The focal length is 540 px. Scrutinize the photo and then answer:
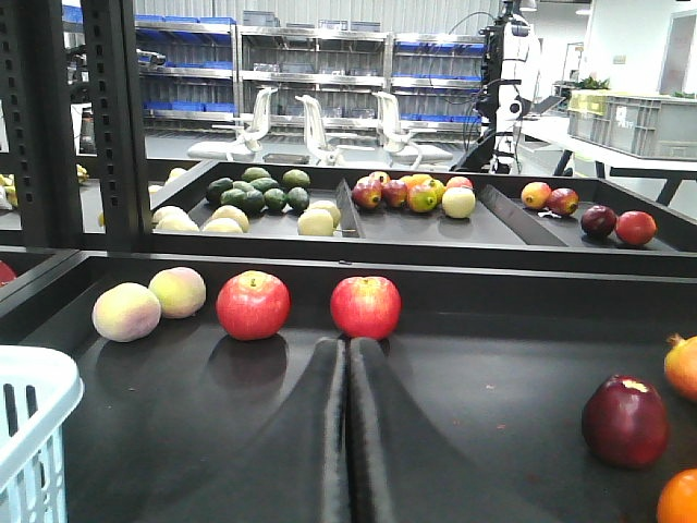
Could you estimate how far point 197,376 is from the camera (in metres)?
0.654

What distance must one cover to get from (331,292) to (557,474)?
1.376 feet

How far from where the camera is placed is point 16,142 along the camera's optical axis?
816 millimetres

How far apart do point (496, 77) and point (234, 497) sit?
2457 millimetres

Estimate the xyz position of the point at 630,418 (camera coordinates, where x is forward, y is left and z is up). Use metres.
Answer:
(0.500, -0.264, -0.160)

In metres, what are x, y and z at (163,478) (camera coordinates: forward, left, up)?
(0.495, 0.163, -0.213)

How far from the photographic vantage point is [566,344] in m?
0.769

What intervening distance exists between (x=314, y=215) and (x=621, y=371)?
0.607m

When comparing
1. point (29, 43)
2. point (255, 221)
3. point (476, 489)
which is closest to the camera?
point (476, 489)

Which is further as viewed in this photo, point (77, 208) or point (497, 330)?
point (77, 208)

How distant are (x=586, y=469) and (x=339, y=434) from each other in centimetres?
53.1

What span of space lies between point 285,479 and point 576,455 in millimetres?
563

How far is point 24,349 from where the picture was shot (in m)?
0.401

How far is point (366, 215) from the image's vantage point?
4.475 feet

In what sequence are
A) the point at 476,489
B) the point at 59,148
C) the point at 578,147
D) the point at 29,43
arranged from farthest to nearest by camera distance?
the point at 578,147 → the point at 59,148 → the point at 29,43 → the point at 476,489

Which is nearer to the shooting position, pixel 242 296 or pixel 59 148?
pixel 242 296

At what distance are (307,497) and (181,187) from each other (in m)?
1.274

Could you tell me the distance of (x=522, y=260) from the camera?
0.938m

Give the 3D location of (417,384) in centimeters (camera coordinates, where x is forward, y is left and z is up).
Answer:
(65.7, -9.0, -17.0)

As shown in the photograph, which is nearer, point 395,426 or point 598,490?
point 395,426

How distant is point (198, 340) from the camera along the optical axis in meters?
0.737

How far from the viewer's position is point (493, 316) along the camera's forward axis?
2.775 ft

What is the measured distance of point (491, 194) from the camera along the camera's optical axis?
4.977ft
